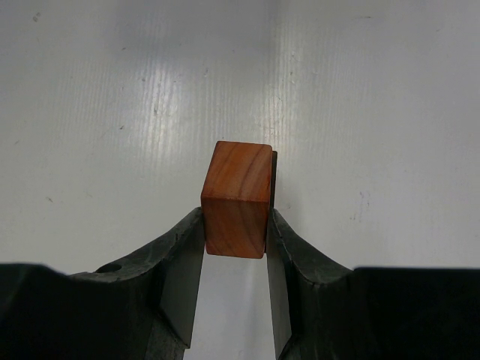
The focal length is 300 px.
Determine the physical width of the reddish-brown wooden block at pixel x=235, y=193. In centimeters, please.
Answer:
2.9 centimeters or so.
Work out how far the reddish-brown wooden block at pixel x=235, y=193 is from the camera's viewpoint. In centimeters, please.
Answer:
Close to 12.6 centimeters.
